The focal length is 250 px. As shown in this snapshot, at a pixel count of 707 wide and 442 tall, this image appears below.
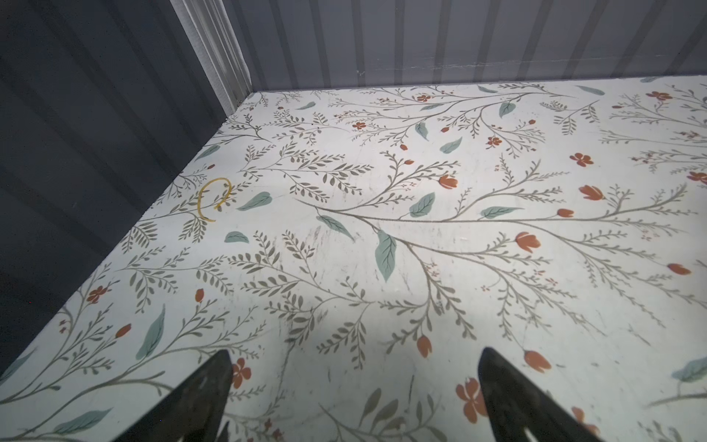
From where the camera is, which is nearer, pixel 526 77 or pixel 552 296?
pixel 552 296

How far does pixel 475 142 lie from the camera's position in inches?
9.73

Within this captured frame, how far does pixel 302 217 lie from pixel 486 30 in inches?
12.94

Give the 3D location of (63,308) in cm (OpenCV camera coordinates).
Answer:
(-21.5, 6.1, 18.4)

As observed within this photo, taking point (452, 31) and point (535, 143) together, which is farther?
point (452, 31)

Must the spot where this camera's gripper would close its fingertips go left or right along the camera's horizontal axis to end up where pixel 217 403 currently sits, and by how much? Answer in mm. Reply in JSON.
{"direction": "left", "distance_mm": 46}

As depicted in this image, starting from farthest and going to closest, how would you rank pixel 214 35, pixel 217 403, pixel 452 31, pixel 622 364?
pixel 214 35 > pixel 452 31 > pixel 622 364 > pixel 217 403

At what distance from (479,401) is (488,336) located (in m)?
0.032

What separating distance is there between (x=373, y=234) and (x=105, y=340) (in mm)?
193

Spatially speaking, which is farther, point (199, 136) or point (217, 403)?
point (199, 136)

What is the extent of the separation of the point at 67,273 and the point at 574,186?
17.51 inches

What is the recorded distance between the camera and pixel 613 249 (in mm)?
163

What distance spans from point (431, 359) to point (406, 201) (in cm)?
11.3

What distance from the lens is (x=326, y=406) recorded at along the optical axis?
0.128 metres

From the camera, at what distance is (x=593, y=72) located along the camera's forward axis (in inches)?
12.88

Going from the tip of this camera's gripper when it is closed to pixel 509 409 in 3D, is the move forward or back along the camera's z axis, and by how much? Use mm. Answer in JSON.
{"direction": "back", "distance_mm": 17}

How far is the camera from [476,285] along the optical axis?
159 mm

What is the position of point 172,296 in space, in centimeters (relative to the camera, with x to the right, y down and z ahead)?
(-13.1, 5.1, 18.0)

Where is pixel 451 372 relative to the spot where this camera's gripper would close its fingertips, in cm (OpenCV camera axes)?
(5.2, 2.4, 3.7)

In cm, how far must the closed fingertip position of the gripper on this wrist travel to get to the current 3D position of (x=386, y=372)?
5.2

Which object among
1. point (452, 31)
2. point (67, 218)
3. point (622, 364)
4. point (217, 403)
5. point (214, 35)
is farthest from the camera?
point (214, 35)

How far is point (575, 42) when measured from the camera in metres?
0.310

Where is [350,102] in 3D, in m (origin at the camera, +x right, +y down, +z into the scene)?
(-0.005, -0.145, 0.328)

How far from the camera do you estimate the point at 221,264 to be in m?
0.192

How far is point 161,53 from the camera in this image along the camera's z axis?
0.307 meters

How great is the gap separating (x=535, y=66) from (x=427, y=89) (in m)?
0.153

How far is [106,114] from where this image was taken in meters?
0.254
